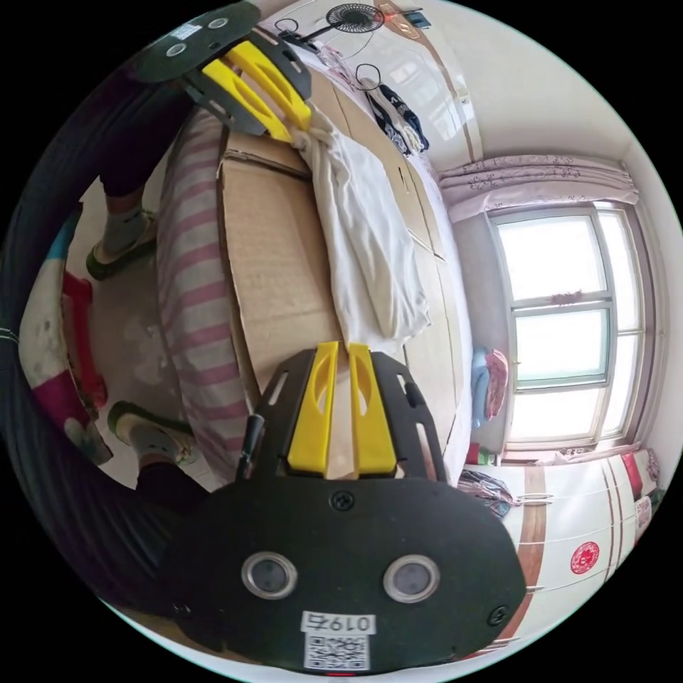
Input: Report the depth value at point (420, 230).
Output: Close to 27.6 in.
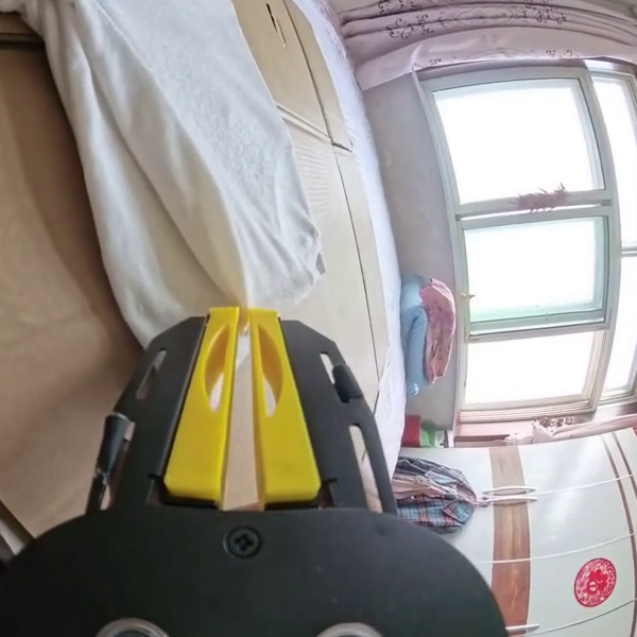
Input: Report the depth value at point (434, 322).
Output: Close to 82.7 in.
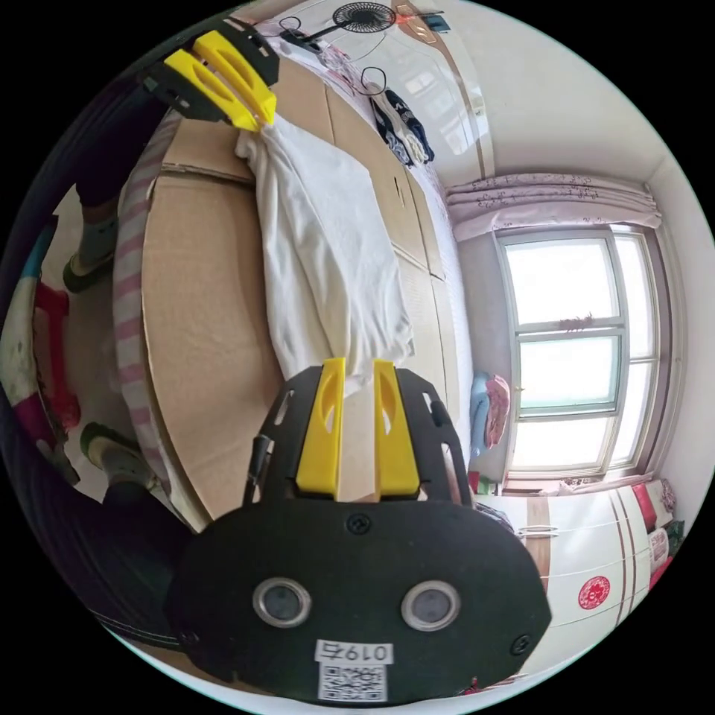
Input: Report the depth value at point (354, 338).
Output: Close to 11.2 in.
